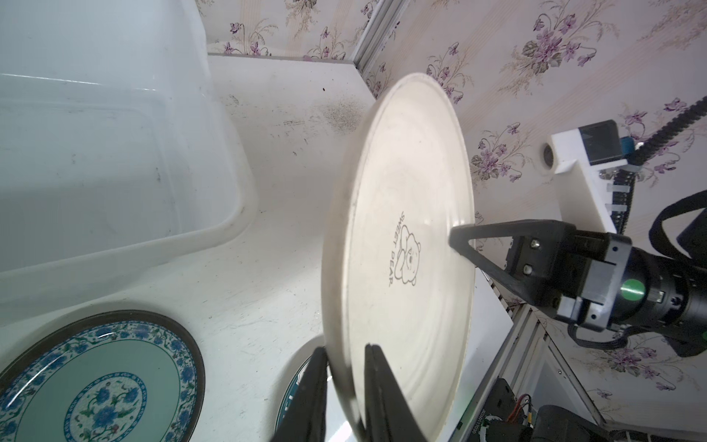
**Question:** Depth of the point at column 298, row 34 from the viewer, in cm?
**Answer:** 55.3 cm from the camera.

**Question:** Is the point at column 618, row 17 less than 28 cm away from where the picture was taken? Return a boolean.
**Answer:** False

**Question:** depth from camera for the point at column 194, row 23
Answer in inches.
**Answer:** Roughly 10.2 in.

